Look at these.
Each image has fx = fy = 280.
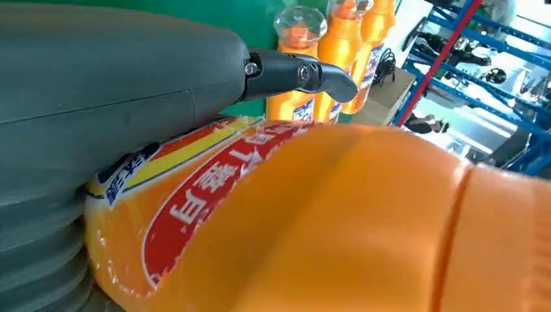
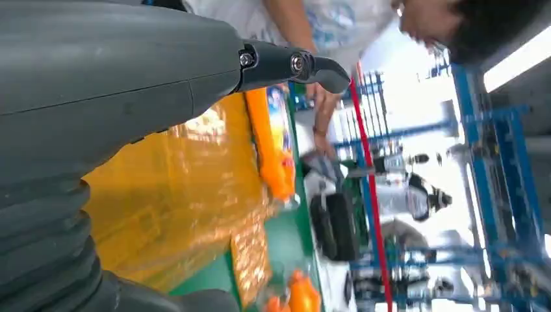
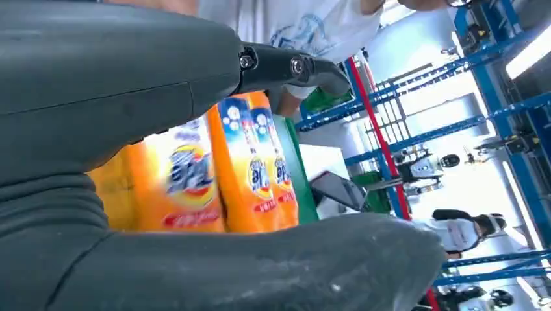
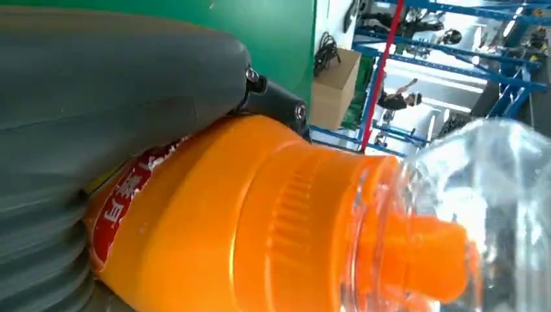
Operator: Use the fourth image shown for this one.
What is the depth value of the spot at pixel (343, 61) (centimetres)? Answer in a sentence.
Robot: It's about 102.8 centimeters away.
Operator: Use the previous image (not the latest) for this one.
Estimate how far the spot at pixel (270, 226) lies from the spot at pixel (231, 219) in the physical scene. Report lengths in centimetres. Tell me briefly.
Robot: Looks like 6.1 centimeters.
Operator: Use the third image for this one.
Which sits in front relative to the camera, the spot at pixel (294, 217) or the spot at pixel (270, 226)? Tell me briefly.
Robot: Going with the spot at pixel (270, 226).
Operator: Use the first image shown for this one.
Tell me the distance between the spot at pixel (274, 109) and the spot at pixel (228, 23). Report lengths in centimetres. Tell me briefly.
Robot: Best guess: 14.0 centimeters.
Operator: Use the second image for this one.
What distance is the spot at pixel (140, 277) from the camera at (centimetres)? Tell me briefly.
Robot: Roughly 29.8 centimeters from the viewpoint.
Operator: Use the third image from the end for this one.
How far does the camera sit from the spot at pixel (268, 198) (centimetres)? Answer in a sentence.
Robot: The depth is 61.9 centimeters.
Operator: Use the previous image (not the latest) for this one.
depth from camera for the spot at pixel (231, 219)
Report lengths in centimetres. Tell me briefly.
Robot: Estimated at 37.6 centimeters.
